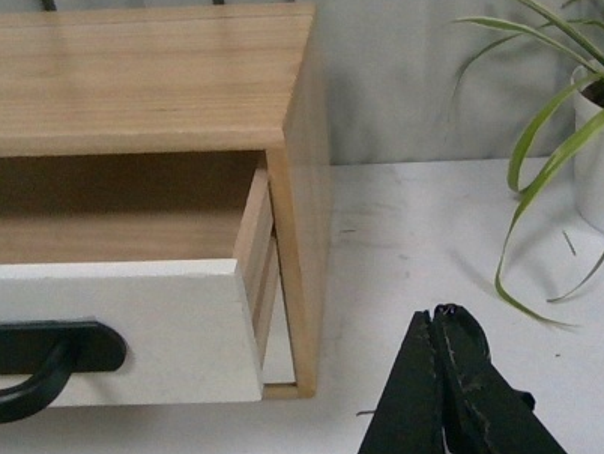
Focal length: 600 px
**Question:** how far apart the drawer at [166, 325] and the spot at [358, 24]
No need to be exact.
**Answer:** 43 cm or so.

**Question:** Which one is closer up, the drawer at [166, 325] or the spot at [200, 125]?
**Answer:** That's the drawer at [166, 325].

**Question:** how far away is the spot at [358, 24] from the camera in this shot
No need to be exact.
**Answer:** Somewhere near 59 cm.

